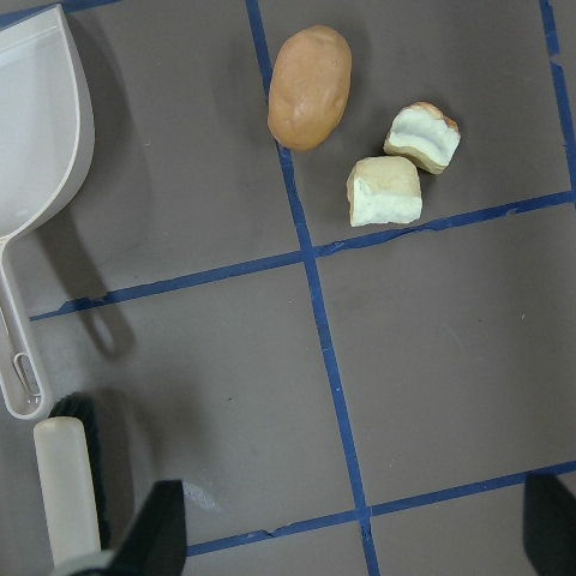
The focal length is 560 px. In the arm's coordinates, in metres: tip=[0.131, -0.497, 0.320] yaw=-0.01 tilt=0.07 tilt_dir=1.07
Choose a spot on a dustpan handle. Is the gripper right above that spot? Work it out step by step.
Dustpan handle: pixel (3, 315)
Spot straight below the gripper: (312, 335)
Gap right in the picture ≈ -0.224 m
Gap up in the picture ≈ 0.031 m
Picture right, in the arm's axes = (cos(yaw), sin(yaw)) = (cos(-0.01), sin(-0.01)) = (1.000, -0.010)
Picture up, in the arm's axes = (-sin(yaw), cos(yaw)) = (0.010, 1.000)
Move = gap right × picture right + gap up × picture up = -0.224 × (1.000, -0.010) + 0.031 × (0.010, 1.000) = (-0.224, 0.033) m
Target = tip + move = (0.131, -0.497) + (-0.224, 0.033) = (-0.093, -0.464) m
Length of the move = √((-0.224)² + 0.033²) = 0.226 m
Lined up (within 0.02 m)? 0.226 ≥ 0.02, so no
